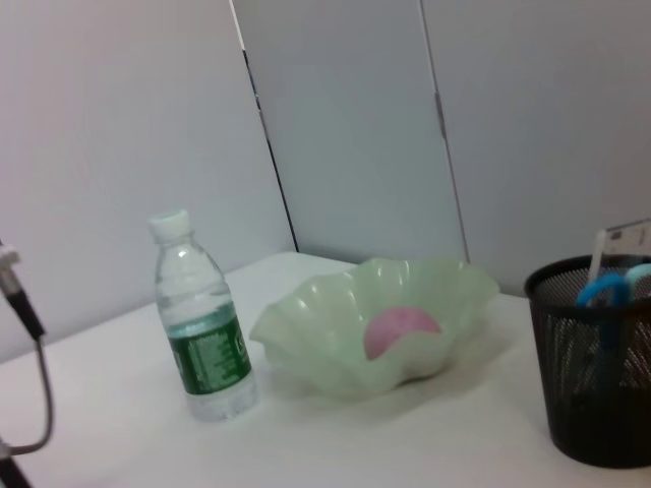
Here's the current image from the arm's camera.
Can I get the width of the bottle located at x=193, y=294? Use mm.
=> It's about 56 mm across.
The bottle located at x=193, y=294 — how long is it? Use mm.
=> Roughly 176 mm at its longest.
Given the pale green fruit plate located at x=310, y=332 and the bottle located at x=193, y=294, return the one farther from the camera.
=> The pale green fruit plate, it's more distant.
